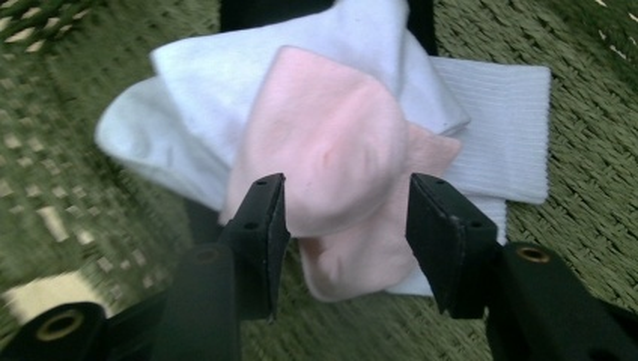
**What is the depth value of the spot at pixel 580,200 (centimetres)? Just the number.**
16.6

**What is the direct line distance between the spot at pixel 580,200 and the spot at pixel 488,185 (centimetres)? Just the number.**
5.5

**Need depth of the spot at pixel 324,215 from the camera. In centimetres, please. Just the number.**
12.7

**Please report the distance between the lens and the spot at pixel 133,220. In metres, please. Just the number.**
0.169

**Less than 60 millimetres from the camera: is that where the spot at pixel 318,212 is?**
No

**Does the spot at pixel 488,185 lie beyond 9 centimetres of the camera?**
Yes

